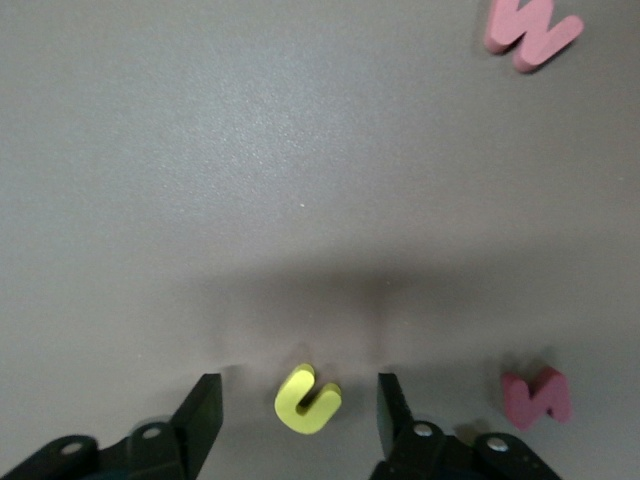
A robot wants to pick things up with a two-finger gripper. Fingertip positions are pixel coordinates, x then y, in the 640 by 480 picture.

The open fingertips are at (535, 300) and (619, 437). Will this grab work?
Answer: No

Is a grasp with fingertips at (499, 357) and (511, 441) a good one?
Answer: Yes

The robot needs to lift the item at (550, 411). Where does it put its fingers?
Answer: [[480, 402], [587, 385]]

